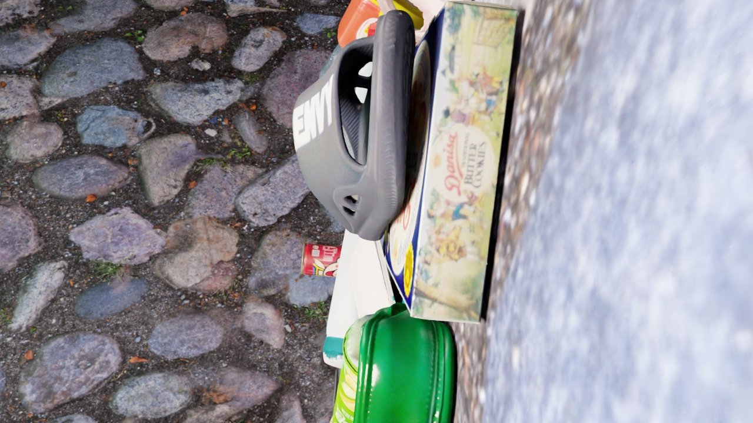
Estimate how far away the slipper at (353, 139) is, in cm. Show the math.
Edges: (392, 10), (376, 240)
Real span parallel to the image plane ~ 17.5 cm
Span in the image = sqrt((392 - 376)**2 + (240 - 10)**2) = 231 px
Focal length ~ 540 px
Distance = focal length * real span / span in the image = 540 * 17.5 / 231 = 40.9 cm
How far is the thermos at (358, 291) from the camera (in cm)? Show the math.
Edges: (363, 238), (338, 368)
Real span parallel to the image plane ~ 20.6 cm
Span in the image = sqrt((363 - 338)**2 + (368 - 238)**2) = 132 px
Distance = focal length * real span / span in the image = 540 * 20.6 / 132 = 84.3 cm
